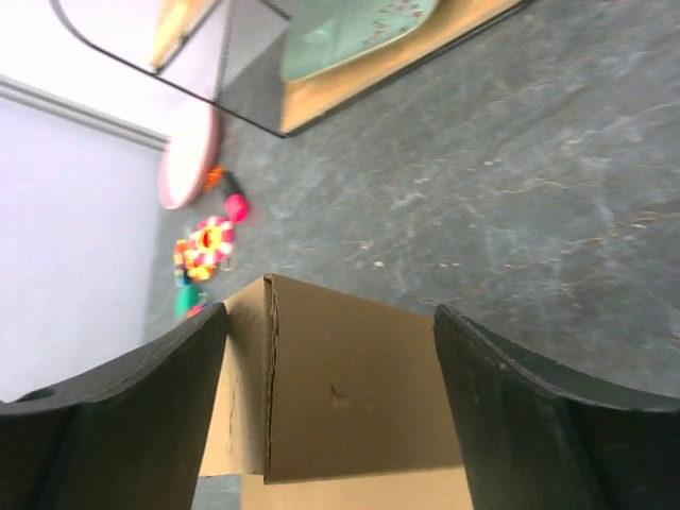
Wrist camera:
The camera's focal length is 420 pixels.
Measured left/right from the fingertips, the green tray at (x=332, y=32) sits 0.2 centimeters left.
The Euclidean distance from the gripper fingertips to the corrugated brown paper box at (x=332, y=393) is 2.7 centimeters.
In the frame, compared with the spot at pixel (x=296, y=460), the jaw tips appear higher.
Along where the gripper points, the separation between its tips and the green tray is 36.2 centimeters.
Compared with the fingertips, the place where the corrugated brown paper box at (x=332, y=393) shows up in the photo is lower.
